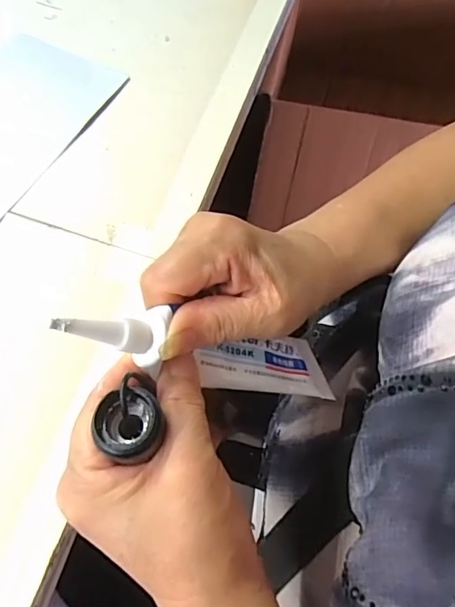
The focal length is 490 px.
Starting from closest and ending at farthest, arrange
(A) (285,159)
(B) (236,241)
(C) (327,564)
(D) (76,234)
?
(B) (236,241) → (C) (327,564) → (D) (76,234) → (A) (285,159)

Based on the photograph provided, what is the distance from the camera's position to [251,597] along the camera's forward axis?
0.20 m

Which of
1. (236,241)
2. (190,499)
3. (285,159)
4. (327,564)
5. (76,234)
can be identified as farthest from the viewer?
(285,159)

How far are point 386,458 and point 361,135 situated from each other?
0.63 metres

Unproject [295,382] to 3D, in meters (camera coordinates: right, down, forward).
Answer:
(0.032, 0.038, 0.258)

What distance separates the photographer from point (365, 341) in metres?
0.33

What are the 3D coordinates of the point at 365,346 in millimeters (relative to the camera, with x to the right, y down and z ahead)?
(83, 24, 321)

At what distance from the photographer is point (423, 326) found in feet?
0.81

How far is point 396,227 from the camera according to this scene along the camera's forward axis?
29.5cm

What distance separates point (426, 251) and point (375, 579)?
0.499 ft

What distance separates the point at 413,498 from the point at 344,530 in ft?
0.22

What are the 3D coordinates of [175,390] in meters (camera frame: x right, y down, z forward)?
(-0.024, 0.036, 0.216)

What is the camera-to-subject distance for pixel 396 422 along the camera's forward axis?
0.24 metres

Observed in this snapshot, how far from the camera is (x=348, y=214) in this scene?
11.38 inches

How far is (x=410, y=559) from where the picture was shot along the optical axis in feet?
0.66

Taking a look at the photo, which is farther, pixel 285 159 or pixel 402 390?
pixel 285 159

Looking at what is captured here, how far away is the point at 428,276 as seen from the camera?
0.846 ft

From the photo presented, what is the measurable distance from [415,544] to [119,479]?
0.11 metres

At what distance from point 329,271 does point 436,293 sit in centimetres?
5.0

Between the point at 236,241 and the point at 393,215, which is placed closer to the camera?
the point at 236,241

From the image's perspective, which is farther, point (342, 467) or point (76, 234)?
point (76, 234)

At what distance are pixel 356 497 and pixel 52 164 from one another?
28.5 centimetres

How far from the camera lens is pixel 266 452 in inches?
13.37
